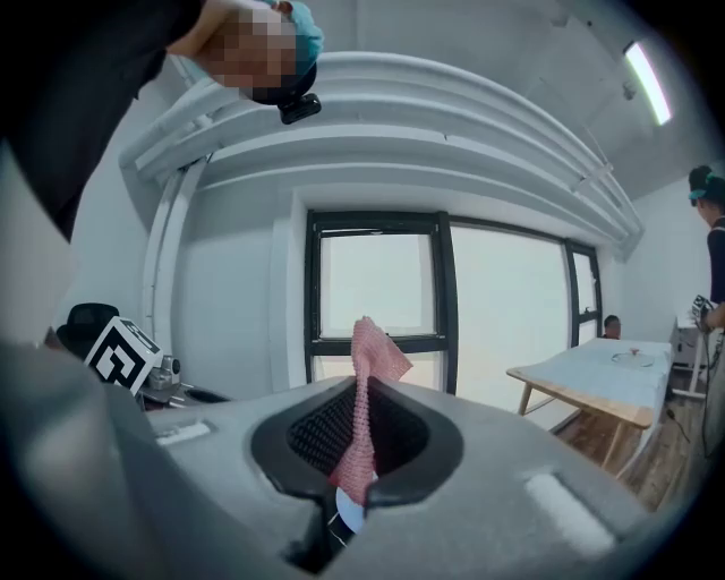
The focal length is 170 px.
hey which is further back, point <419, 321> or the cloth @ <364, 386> Point <419, 321>.
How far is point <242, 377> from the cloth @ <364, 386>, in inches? Approximately 37.2 inches.
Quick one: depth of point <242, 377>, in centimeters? Approximately 70.8 centimeters.
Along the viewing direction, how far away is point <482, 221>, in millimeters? Approximately 1196 millimeters.
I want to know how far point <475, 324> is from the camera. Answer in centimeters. Approximately 111.3 centimeters.
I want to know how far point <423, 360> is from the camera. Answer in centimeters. Approximately 108.5 centimeters.
